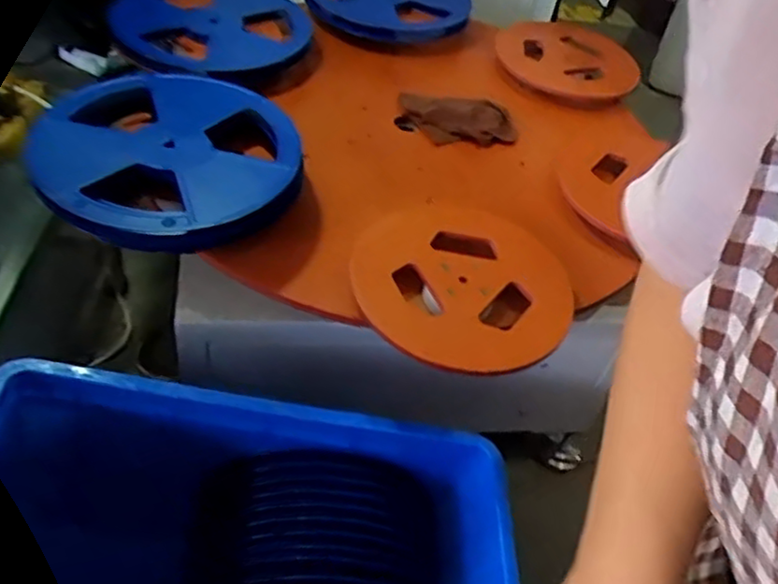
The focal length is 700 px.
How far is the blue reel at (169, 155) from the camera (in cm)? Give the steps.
Edge pixels: (24, 163), (303, 163)
Actual span ≈ 35.1 cm
Apparent span = 303 - 24 = 279 px
Distance = focal length * actual span / apparent span = 700 * 35.1 / 279 = 88.1 cm
